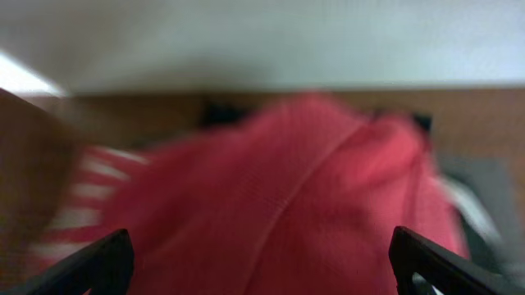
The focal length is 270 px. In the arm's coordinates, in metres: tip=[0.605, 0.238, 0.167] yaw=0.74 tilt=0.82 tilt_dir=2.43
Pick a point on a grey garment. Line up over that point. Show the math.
Grey garment: pixel (480, 172)
Where the gripper would land: (285, 244)
Offset right in the image ~ 0.190 m
Offset up in the image ~ 0.066 m
Image right, in the arm's axes = (cos(yaw), sin(yaw)) = (cos(0.74), sin(0.74)) = (0.738, 0.674)
Image up, in the arm's axes = (-sin(yaw), cos(yaw)) = (-0.674, 0.738)
Move = offset right * image right + offset up * image up = 0.190 * (0.738, 0.674) + 0.066 * (-0.674, 0.738) = (0.096, 0.177) m
New position = tip + move = (0.605, 0.238) + (0.096, 0.177) = (0.701, 0.415) m
Length of the move = sqrt(0.096**2 + 0.177**2) = 0.201 m
Lined up before moving (within 0.02 m)? 0.201 >= 0.02, so no
